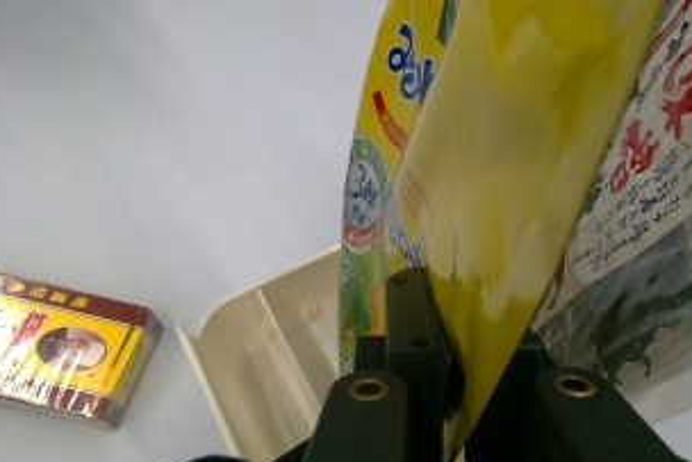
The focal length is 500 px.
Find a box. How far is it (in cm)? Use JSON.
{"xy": [30, 344], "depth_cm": 23.9}
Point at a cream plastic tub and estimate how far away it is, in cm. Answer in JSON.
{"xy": [262, 347], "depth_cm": 27.3}
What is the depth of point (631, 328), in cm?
13.8
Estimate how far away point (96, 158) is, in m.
0.322
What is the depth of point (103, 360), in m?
0.241
